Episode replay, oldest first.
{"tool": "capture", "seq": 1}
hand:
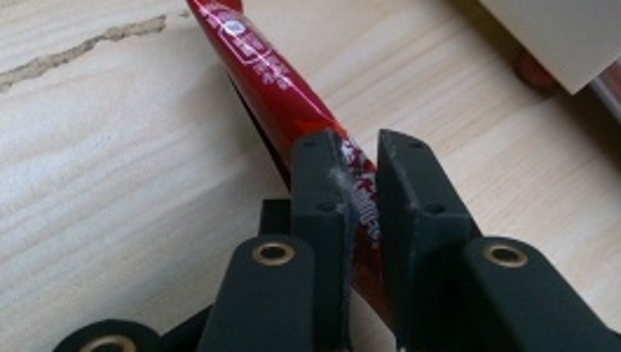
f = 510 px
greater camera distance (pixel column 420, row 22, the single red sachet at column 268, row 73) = pixel column 420, row 22
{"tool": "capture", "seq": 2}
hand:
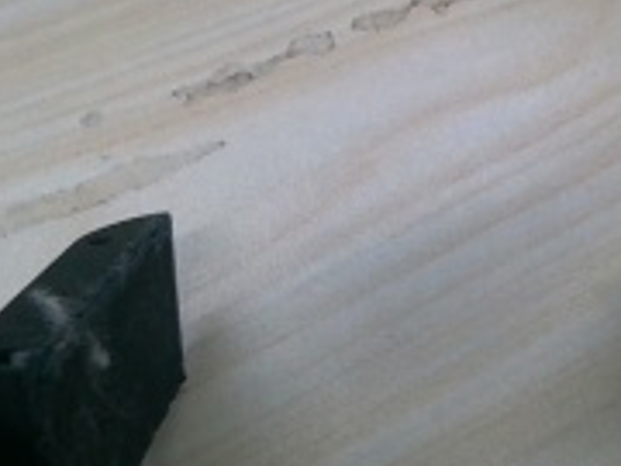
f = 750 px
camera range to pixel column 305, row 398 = 10cm
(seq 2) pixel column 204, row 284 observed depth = 11cm
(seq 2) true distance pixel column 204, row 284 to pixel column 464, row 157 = 4cm
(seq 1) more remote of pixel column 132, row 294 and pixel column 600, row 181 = pixel column 600, row 181
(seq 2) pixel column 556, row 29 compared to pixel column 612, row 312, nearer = pixel column 612, row 312
